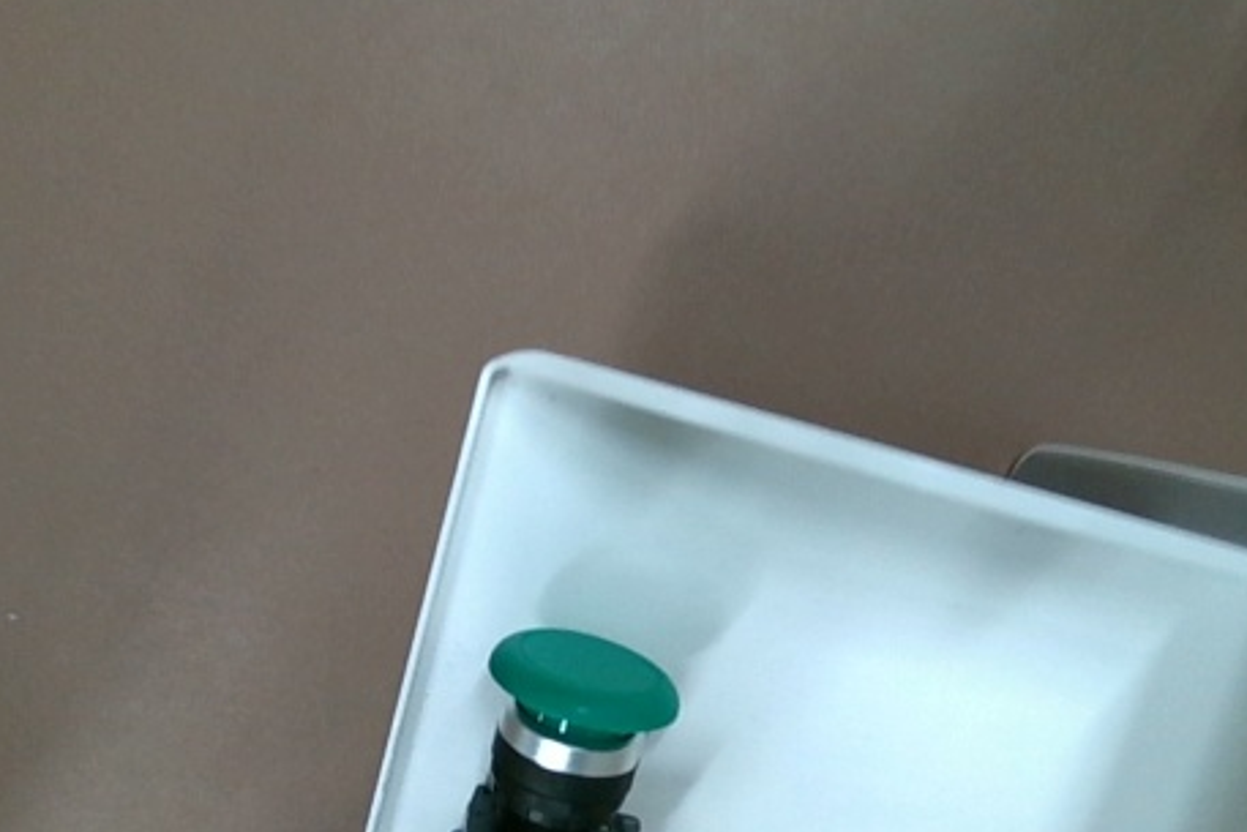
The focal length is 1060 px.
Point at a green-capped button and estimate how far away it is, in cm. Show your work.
Pixel: (588, 691)
Opposite edges: (493, 659), (674, 719)
Span in the image = sqrt((674 - 493)**2 + (719 - 659)**2) = 191 px
True span ~ 3.6 cm
Depth = focal length * true span / span in the image = 1060 * 3.6 / 191 = 20.0 cm
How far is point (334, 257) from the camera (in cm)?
28.9
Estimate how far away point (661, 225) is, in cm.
28.9
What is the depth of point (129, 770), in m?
0.32
